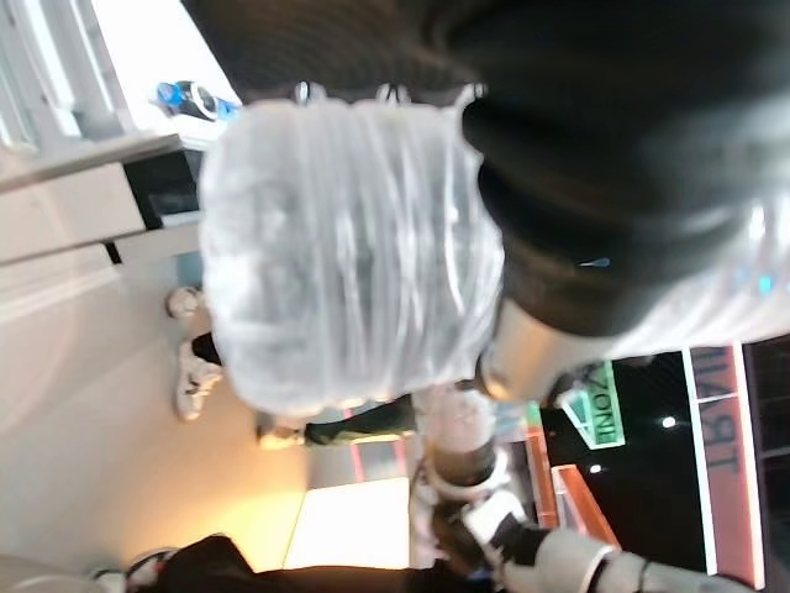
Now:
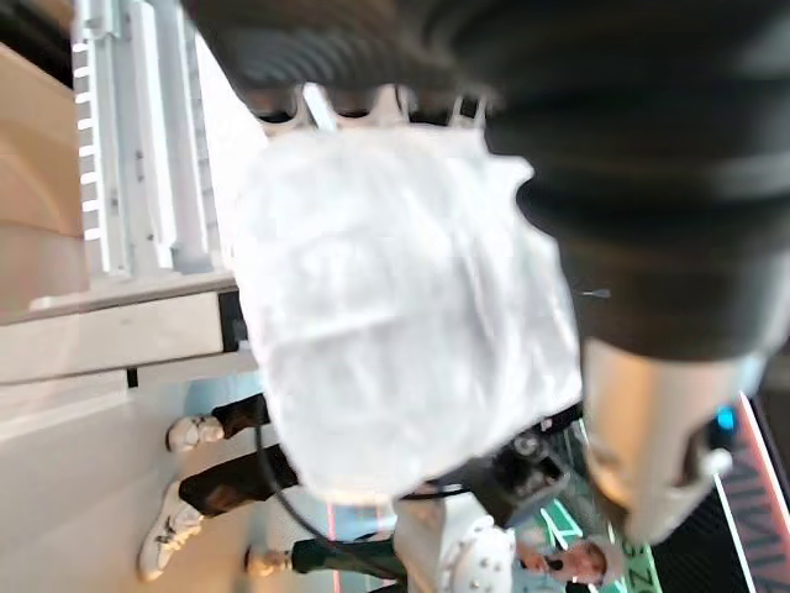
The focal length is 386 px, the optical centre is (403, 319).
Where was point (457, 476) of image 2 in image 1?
hidden
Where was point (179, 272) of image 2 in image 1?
[90, 139]
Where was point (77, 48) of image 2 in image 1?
out of view
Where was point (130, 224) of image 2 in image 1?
[20, 87]
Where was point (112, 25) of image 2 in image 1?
out of view
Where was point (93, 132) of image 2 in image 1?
out of view
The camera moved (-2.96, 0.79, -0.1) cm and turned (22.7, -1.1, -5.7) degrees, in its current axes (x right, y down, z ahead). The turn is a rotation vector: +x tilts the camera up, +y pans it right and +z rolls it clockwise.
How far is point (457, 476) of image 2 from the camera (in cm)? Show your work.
Same point in image 1: hidden, so can't triangulate
Estimated depth ≈ 22.8 cm
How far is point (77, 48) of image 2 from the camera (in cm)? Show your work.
Same point in image 1: out of view, so can't triangulate
Estimated depth ≈ 40.7 cm
